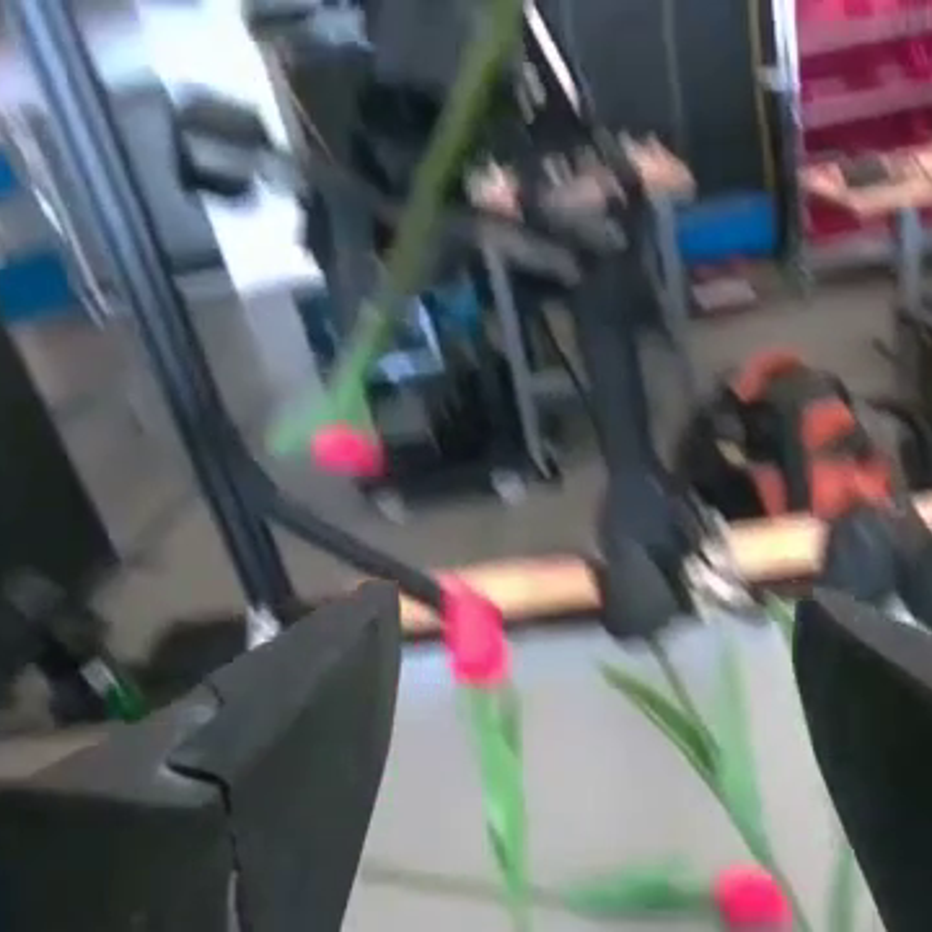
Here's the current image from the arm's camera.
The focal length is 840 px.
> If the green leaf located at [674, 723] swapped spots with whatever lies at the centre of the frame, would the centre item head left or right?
Right.
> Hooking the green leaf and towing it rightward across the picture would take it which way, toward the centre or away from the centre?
Away from the centre.
